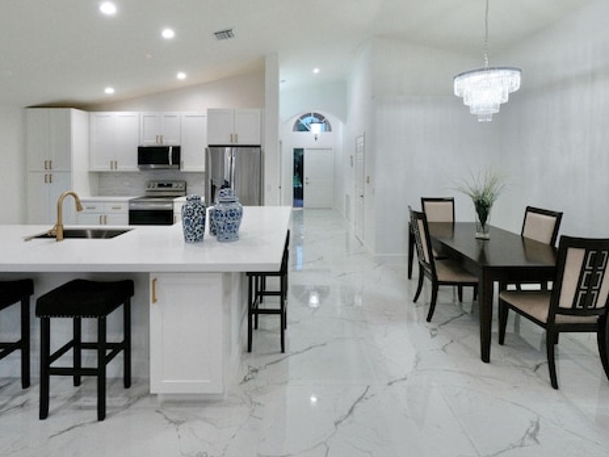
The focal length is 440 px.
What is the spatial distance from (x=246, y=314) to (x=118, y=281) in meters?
1.18

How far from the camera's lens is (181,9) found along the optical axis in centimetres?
412

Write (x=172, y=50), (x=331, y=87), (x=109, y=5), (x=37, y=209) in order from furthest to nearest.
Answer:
(x=331, y=87) > (x=37, y=209) > (x=172, y=50) > (x=109, y=5)

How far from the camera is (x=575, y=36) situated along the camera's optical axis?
13.7 ft

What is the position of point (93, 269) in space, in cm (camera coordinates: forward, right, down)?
(216, -101, 20)

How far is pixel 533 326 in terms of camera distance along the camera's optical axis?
144 inches

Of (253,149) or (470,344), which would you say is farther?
(253,149)

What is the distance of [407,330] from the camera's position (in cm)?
356

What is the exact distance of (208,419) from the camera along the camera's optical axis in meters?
2.27

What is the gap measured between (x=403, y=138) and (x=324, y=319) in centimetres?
320

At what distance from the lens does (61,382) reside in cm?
265

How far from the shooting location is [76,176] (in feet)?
20.7

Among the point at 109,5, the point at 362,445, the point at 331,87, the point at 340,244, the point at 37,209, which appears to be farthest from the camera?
the point at 331,87

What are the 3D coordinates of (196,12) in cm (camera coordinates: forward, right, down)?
(426, -105, -211)

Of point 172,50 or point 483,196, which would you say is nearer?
point 483,196

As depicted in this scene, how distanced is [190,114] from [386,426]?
5.51m

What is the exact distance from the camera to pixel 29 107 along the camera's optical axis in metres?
6.12

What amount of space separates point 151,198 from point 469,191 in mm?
4485

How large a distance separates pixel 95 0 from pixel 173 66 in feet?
6.93

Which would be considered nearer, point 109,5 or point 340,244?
point 109,5

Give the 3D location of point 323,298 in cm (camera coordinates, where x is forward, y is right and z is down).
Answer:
(440, 19, 69)

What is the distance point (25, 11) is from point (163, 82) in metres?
2.85

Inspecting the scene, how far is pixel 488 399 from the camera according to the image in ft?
8.13
